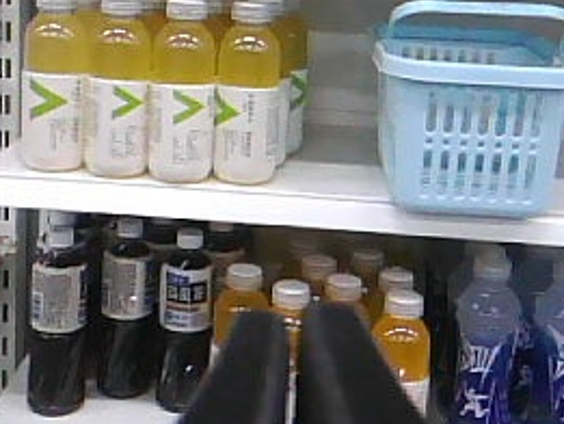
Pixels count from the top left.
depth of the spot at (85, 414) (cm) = 123.6
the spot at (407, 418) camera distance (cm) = 9.4
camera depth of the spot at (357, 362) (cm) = 10.3
